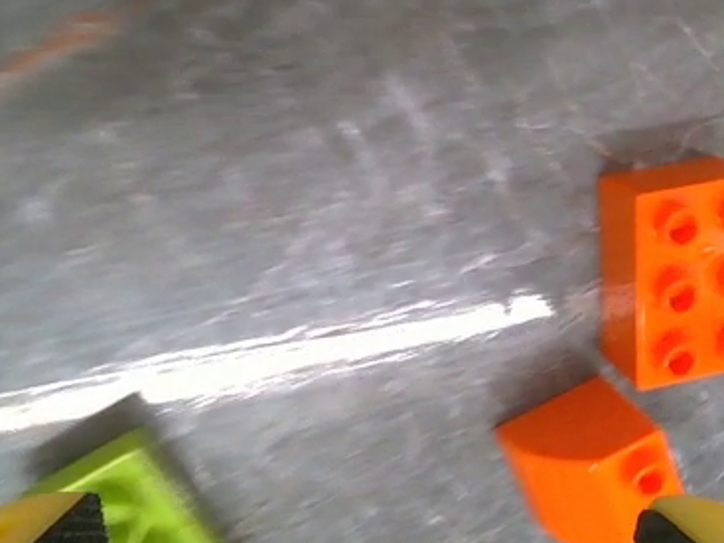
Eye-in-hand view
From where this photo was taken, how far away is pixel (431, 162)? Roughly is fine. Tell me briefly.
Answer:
Approximately 0.17 metres.
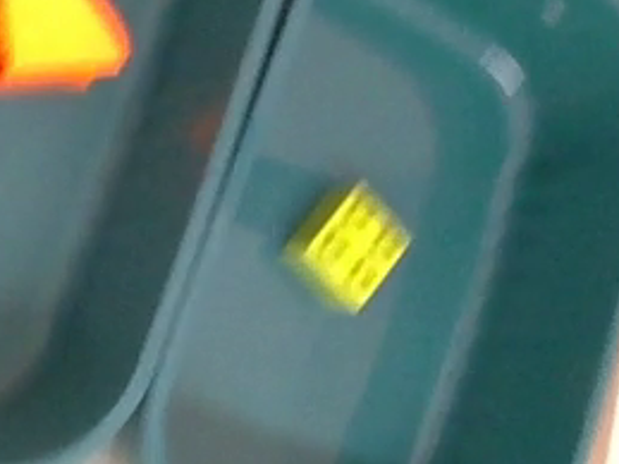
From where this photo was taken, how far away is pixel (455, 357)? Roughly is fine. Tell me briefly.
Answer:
Approximately 0.40 metres.
